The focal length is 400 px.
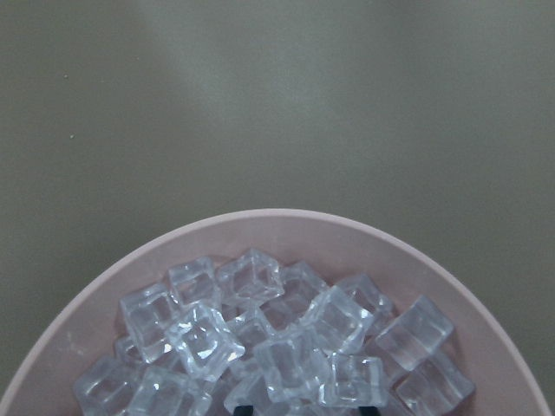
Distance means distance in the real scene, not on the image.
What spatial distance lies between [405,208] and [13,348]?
0.268 metres

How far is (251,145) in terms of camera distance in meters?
0.304

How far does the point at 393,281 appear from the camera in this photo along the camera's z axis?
188 mm

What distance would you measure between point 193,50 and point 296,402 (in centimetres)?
28.4

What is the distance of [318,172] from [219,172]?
7.3 cm

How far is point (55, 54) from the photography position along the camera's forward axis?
1.072 ft

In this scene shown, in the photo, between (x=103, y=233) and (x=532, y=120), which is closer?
(x=103, y=233)

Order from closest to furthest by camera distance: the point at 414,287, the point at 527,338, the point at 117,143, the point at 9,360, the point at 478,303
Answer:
the point at 478,303
the point at 414,287
the point at 9,360
the point at 527,338
the point at 117,143

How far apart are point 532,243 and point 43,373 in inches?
11.98

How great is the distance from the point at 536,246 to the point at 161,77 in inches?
12.21

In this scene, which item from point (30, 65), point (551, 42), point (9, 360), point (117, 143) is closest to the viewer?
point (9, 360)

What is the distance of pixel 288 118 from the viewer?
31.7cm

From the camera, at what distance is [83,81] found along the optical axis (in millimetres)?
318

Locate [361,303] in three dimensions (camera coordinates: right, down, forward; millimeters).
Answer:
(39, 44, 191)

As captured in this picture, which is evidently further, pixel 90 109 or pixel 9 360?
pixel 90 109

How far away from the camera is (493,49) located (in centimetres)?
36.2

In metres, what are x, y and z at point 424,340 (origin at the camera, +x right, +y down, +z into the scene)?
(0.065, 0.058, 0.179)

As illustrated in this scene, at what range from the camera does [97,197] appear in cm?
28.0

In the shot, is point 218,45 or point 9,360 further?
point 218,45

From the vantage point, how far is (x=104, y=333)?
0.175 m

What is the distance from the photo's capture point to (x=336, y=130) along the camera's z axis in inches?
12.41

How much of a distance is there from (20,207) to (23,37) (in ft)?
0.515

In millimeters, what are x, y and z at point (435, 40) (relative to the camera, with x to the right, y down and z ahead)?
(142, -153, 362)
